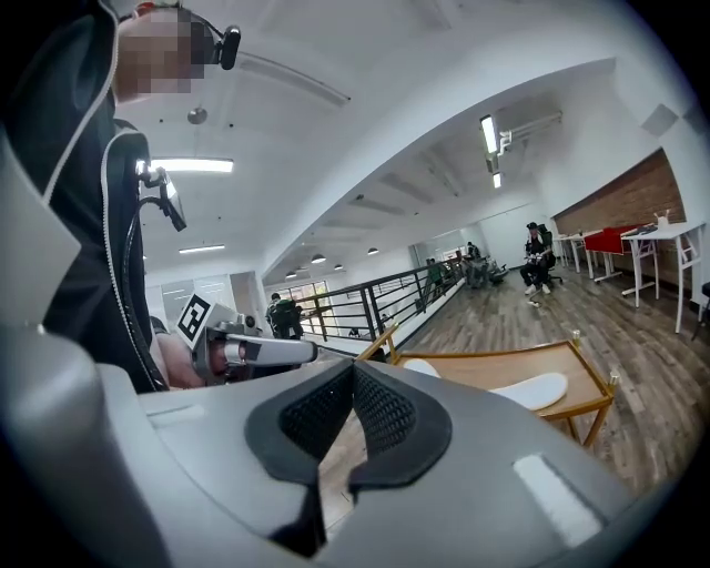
Operator: Which is nearer to the camera, would you say: point <421, 170> or point <467, 317>?
a. point <421, 170> b. point <467, 317>
Robot: b
Operator: Which is nearer to the camera, would you say: point <464, 356> or point <260, 356>?
a. point <260, 356> b. point <464, 356>
Robot: a
Operator: Which is nearer to the camera, would you say: point <350, 150> or point <403, 330>?
a. point <350, 150> b. point <403, 330>
Robot: a
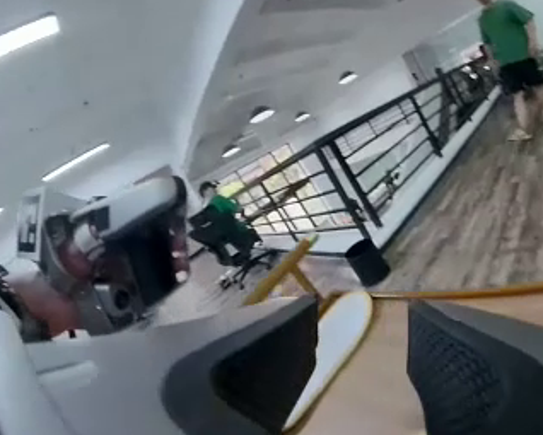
Operator: Which is nearer to the camera, would you say: point <178, 169> or point <367, 304>?
a. point <367, 304> b. point <178, 169>
Robot: a
Operator: Which is nearer to the camera, would you say: point <245, 285> or point <453, 174>?
a. point <245, 285> b. point <453, 174>
Robot: b
Operator: Which is nearer to the camera, would you say: point <221, 212> or point <477, 227>?
a. point <477, 227> b. point <221, 212>
Robot: a
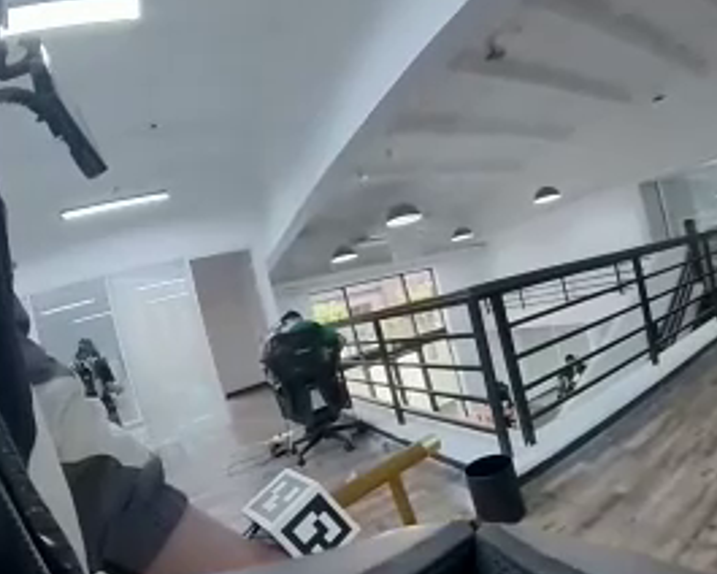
Operator: Which is nearer to the camera, would you say: point <512, 374> or point <158, 131>?
a. point <158, 131> b. point <512, 374>
Robot: b
Operator: Which is nearer to the camera, would you say: point <239, 90> or point <366, 93>?
a. point <366, 93> b. point <239, 90>
Robot: a
Operator: Which is nearer to the camera, would you say: point <261, 50> or point <380, 31>?
a. point <380, 31> b. point <261, 50>
Robot: a
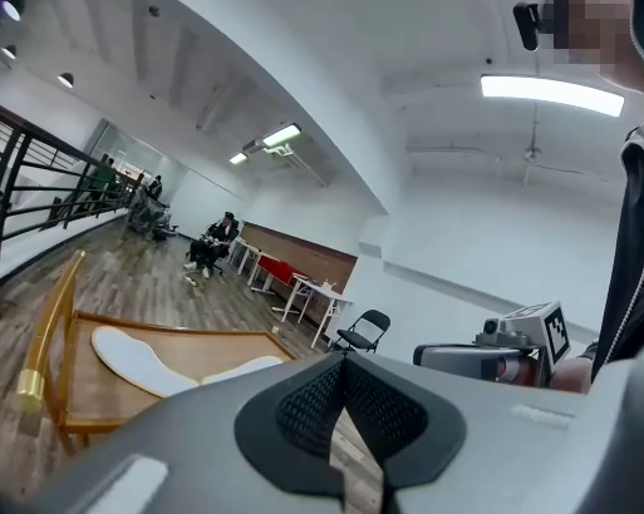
Operator: Which is nearer to the camera, would you say: point <401, 257> or point <254, 122>?
a. point <254, 122> b. point <401, 257>
Robot: b
Operator: Which is nearer to the camera, would you say: point <342, 197> or point <428, 109>?
a. point <342, 197> b. point <428, 109>
Robot: b
Operator: Which is nearer to the camera, would you say: point <271, 258> or point <392, 119>?
a. point <392, 119> b. point <271, 258>
Robot: a
